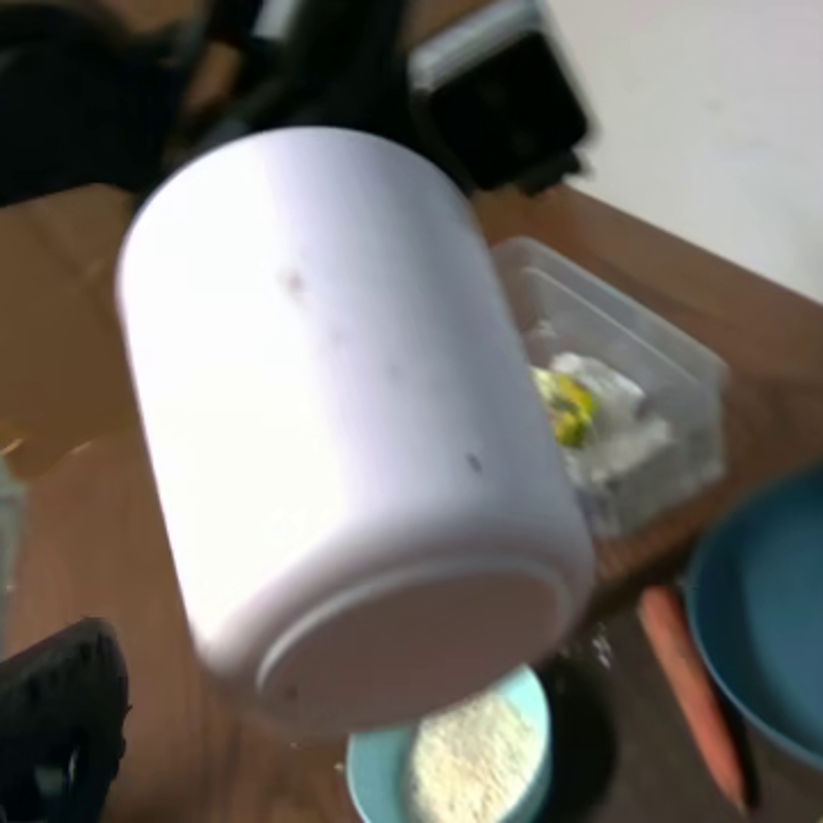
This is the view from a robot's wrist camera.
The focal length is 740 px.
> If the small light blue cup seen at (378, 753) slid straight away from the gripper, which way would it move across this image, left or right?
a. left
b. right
a
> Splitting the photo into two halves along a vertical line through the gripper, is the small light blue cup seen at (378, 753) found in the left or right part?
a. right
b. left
b
